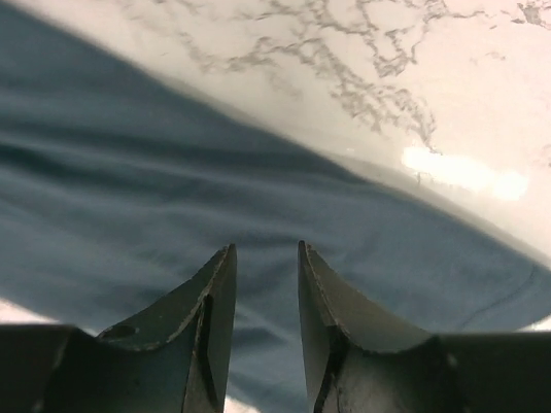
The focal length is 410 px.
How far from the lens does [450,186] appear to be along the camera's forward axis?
0.659ft

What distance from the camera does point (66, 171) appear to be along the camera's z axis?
23.8cm

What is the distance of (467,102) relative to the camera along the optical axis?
0.18 metres

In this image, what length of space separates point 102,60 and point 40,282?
0.18 meters

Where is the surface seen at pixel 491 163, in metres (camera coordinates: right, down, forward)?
(0.102, -0.021, 0.192)

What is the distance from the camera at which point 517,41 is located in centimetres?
16.6

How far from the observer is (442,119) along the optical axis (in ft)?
0.61

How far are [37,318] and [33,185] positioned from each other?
132mm

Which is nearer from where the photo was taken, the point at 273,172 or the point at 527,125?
the point at 527,125

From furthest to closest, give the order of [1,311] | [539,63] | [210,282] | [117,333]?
1. [1,311]
2. [539,63]
3. [210,282]
4. [117,333]

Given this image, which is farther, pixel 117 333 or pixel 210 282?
pixel 210 282

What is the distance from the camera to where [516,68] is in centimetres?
17.1

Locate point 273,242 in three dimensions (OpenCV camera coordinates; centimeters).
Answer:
(-0.1, 2.1, 23.8)

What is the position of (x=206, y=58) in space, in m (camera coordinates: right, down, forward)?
(-0.034, -0.072, 0.195)

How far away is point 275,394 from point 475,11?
25.8 cm

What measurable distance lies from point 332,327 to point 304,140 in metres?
0.14

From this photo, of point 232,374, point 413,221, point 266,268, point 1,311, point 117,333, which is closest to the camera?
point 117,333

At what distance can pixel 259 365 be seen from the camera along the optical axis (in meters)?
0.28

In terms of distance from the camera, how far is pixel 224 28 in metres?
0.19

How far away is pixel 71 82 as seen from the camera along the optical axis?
0.707 feet

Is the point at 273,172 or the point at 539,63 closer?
the point at 539,63

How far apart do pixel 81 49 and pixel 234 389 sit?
0.806ft

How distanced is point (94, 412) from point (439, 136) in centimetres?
18.6
